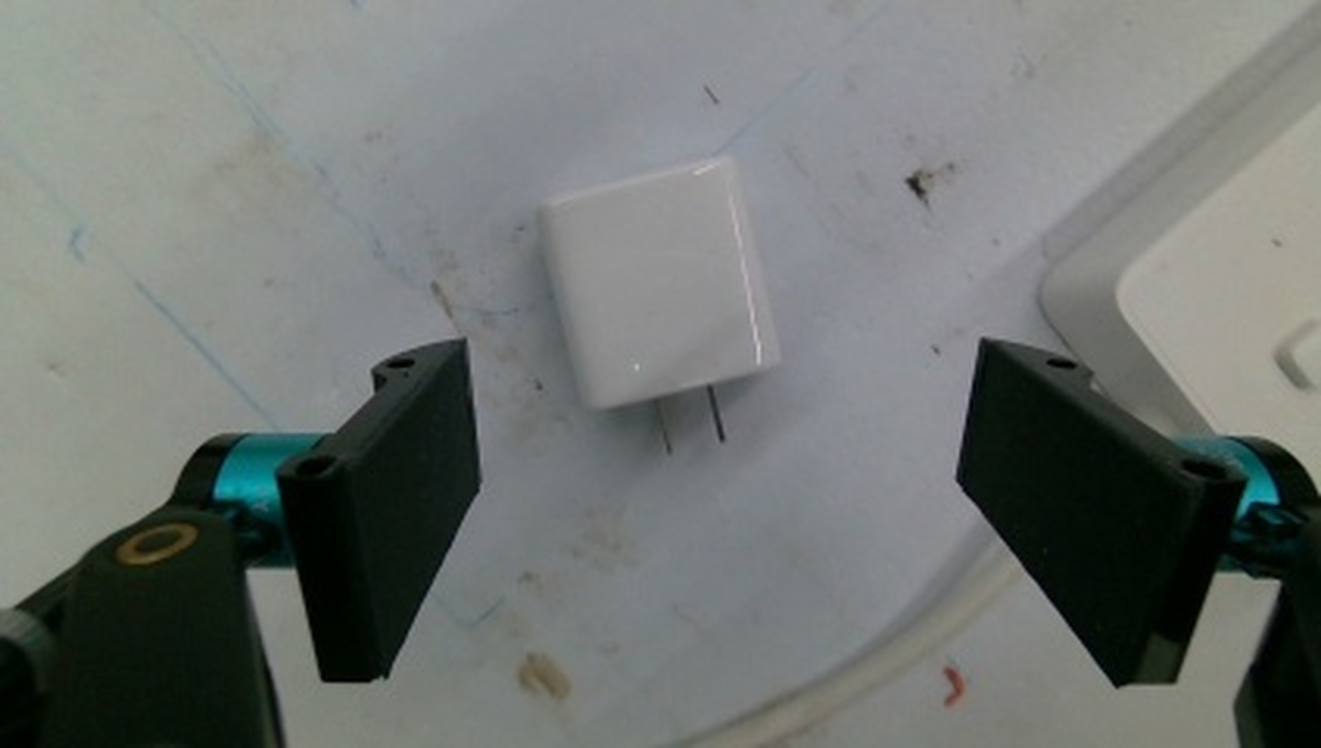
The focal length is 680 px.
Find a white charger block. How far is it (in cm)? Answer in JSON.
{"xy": [652, 260], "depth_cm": 14.9}
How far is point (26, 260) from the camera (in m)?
0.17
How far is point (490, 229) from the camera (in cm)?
17.4
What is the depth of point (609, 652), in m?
0.18
